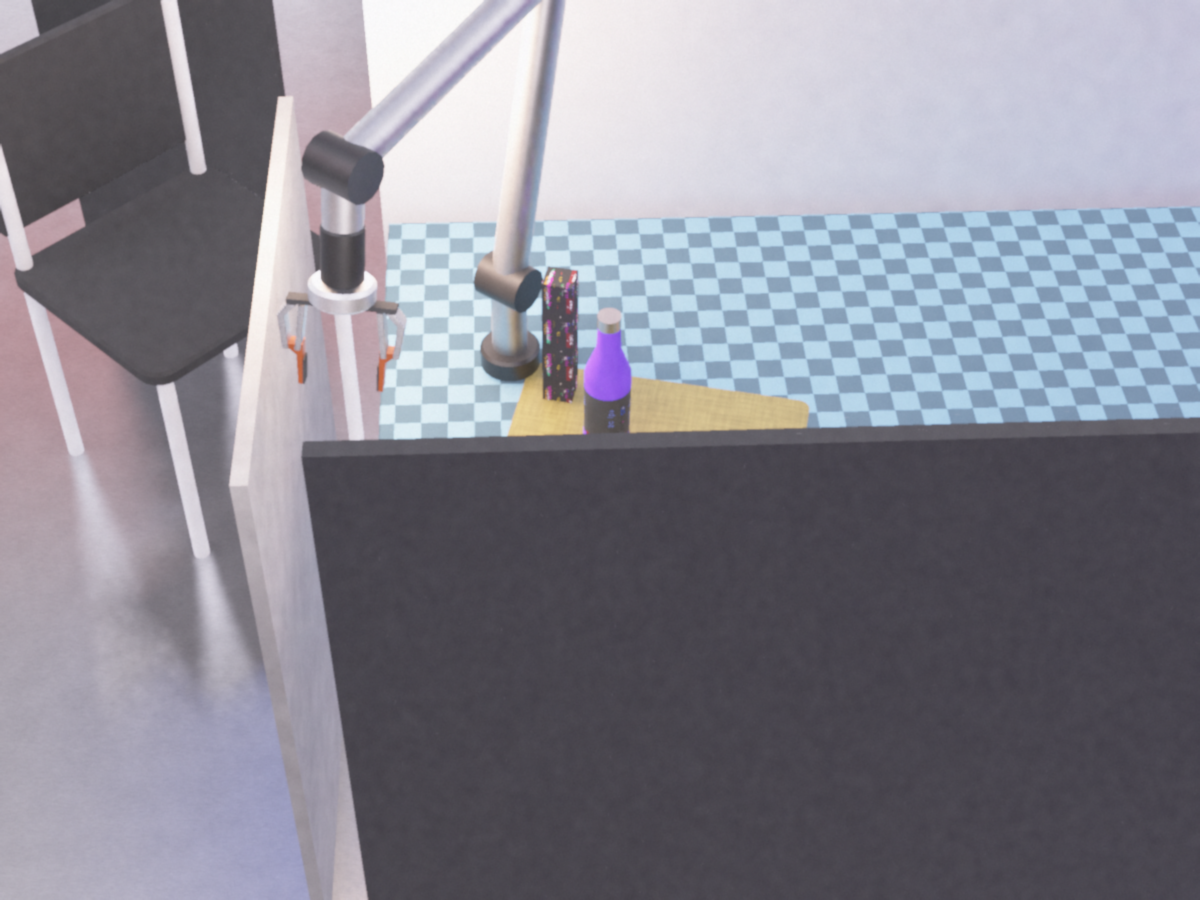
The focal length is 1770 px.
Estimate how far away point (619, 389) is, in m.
2.23
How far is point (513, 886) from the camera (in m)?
2.11
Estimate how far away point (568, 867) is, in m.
2.08
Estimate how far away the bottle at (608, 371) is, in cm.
222.2
